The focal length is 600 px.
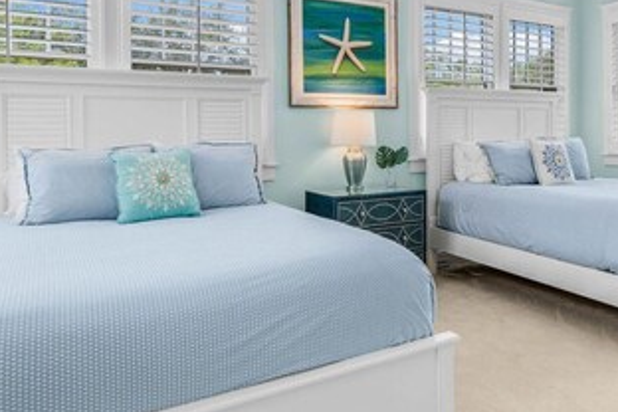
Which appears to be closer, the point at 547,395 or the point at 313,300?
the point at 313,300

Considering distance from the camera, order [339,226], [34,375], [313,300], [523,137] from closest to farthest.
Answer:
[34,375]
[313,300]
[339,226]
[523,137]

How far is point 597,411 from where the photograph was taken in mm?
2401

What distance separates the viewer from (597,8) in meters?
5.14

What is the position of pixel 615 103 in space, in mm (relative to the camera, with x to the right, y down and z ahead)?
(2835, -936, 5096)

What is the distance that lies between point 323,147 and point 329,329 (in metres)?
2.65

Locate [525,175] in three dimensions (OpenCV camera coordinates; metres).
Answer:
(1.63, -0.23, 4.28)

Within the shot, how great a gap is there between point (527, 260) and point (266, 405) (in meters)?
2.35

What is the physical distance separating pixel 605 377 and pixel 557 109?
3.21m

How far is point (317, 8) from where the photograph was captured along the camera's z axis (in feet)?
13.8

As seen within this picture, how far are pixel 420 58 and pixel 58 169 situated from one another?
2.82 metres

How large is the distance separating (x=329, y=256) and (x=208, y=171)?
1.47 m

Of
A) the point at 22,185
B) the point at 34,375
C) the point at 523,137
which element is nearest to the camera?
the point at 34,375

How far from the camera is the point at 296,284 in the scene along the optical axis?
1.82 metres

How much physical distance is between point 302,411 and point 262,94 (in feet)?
8.50

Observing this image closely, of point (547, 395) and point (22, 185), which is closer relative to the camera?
point (547, 395)

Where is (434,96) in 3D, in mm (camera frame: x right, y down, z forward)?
(1012, -880, 4604)

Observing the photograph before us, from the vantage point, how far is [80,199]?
2910 mm

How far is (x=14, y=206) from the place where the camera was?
319 centimetres

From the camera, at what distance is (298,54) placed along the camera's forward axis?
13.7ft

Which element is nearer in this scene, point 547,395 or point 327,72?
point 547,395

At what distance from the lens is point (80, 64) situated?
11.9 feet

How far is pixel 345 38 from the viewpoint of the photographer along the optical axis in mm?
4321
